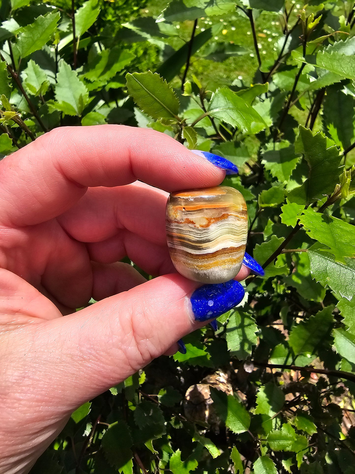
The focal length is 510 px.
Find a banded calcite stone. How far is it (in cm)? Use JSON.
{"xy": [206, 233], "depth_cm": 16.0}
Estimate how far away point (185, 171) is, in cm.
17.4
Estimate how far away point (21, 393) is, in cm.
15.6
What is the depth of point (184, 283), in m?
0.171
